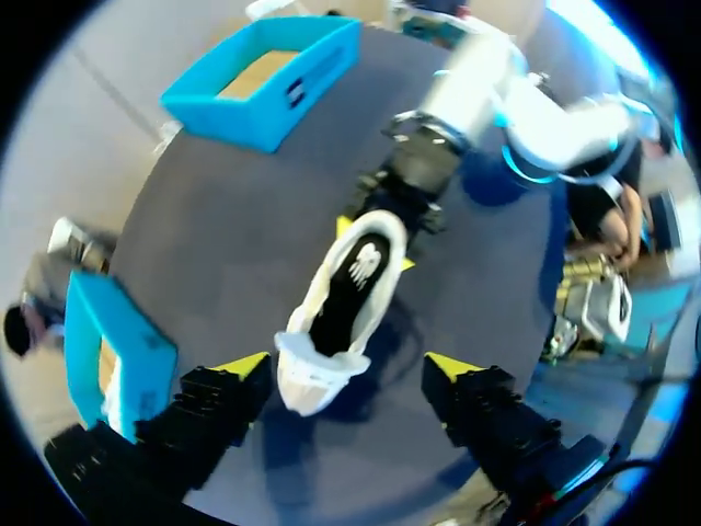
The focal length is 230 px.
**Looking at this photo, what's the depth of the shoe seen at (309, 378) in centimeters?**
The camera is 24.8cm from the shoe seen at (309, 378).

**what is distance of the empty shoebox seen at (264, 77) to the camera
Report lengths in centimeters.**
The empty shoebox seen at (264, 77) sits about 41.7cm away.

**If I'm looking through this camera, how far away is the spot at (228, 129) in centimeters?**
Around 33.6cm.

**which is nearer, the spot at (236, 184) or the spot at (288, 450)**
That would be the spot at (288, 450).

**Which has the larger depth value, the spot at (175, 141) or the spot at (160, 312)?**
Looks like the spot at (175, 141).

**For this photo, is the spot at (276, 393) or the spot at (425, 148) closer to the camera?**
Pretty sure it's the spot at (425, 148).

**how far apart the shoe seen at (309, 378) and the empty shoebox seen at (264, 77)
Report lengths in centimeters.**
About 66.7cm.

